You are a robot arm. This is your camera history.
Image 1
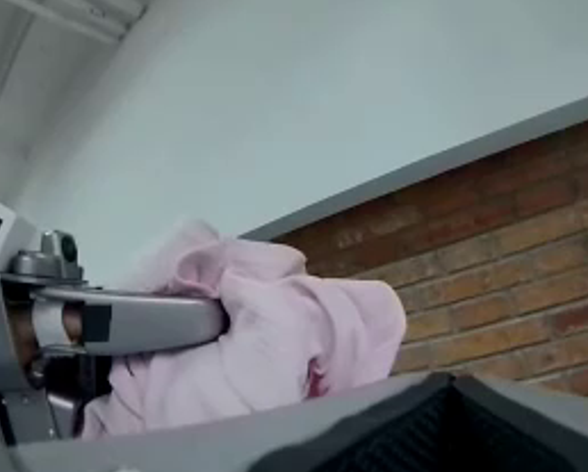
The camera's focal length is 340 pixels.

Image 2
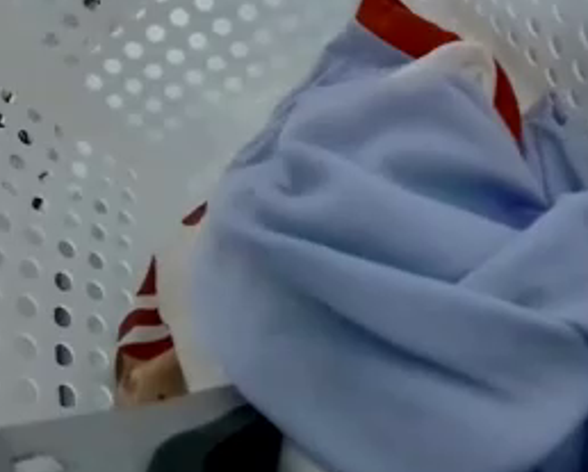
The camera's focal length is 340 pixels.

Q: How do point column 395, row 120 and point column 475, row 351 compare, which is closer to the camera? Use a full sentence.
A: Measured from the camera, the closer of point column 395, row 120 and point column 475, row 351 is point column 475, row 351.
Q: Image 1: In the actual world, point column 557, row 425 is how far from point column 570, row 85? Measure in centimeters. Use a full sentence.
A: Taking depth into account, point column 557, row 425 and point column 570, row 85 are 55.6cm apart.
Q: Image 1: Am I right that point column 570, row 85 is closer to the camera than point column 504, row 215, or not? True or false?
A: true
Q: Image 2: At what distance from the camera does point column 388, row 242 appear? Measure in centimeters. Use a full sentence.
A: The range from the camera to point column 388, row 242 is 8.0cm.
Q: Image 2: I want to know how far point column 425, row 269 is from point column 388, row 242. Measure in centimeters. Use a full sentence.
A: The vector from point column 425, row 269 to point column 388, row 242 has a length of 1.1cm.
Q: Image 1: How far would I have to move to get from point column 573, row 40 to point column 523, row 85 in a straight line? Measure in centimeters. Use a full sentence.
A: Measured in 3D, the distance from point column 573, row 40 to point column 523, row 85 is 12.4cm.
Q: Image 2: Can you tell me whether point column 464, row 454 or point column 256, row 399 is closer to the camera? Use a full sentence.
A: Measured from the camera, the closer of point column 464, row 454 and point column 256, row 399 is point column 464, row 454.
